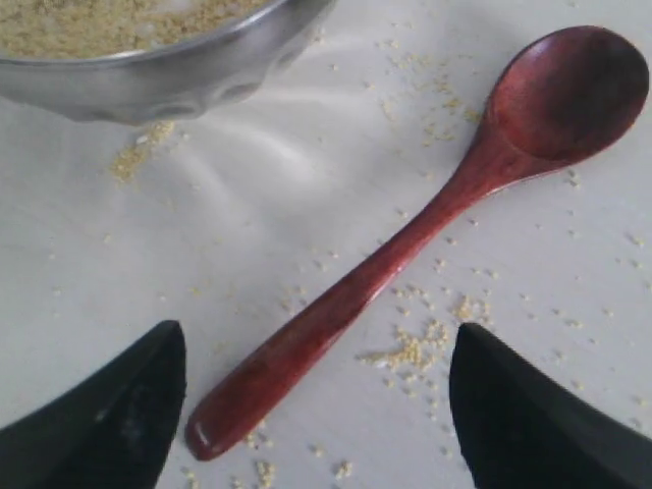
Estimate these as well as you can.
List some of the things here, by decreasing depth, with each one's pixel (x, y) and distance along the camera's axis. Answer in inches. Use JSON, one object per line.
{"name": "red wooden spoon", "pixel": [571, 94], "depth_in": 6.8}
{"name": "yellow grain", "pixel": [344, 470], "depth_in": 5.6}
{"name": "metal bowl", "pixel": [183, 79], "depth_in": 4.5}

